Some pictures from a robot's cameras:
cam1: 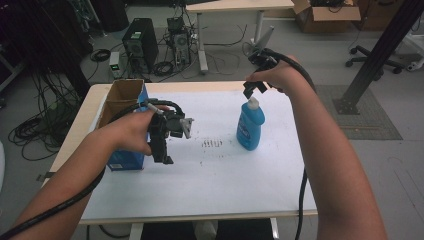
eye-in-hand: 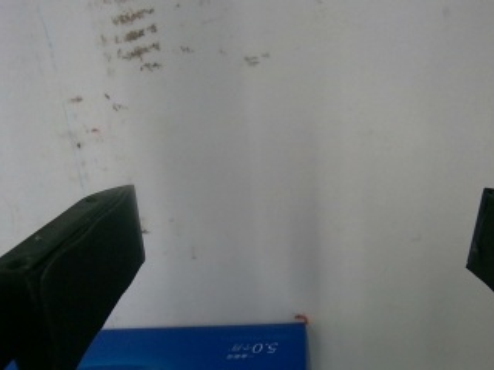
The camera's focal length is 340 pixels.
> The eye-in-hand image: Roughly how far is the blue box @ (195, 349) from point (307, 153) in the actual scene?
6.1 inches
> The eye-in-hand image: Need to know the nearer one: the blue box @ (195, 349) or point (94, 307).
Point (94, 307)
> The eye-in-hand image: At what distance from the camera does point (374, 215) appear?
8.8 inches
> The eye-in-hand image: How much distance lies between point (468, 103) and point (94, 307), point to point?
9.0 inches
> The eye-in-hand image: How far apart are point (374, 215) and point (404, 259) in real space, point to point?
1.6 inches
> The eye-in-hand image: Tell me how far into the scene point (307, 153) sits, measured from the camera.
8.7 inches
